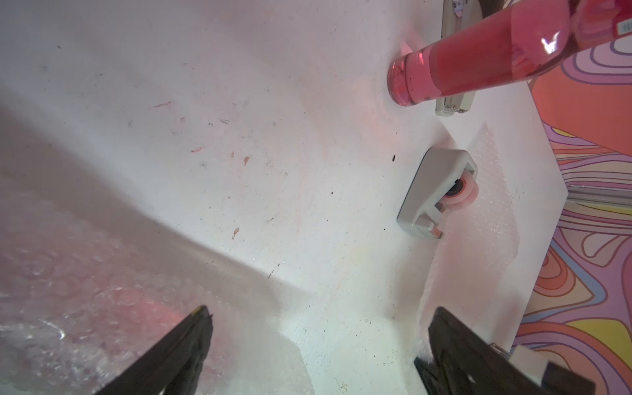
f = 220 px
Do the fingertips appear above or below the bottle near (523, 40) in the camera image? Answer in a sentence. The fingertips appear below the bottle near (523, 40) in the camera image.
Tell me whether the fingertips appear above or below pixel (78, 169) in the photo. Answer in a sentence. The fingertips appear below pixel (78, 169) in the photo.
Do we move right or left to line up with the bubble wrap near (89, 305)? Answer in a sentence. That's left.
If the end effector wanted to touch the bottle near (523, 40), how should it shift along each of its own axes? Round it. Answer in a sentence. Shift 15 centimetres to the right, 11 centimetres up and 13 centimetres forward.
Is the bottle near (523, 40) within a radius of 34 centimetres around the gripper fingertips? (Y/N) Y
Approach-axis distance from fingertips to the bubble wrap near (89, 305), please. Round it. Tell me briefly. 2 centimetres in the pointing direction.
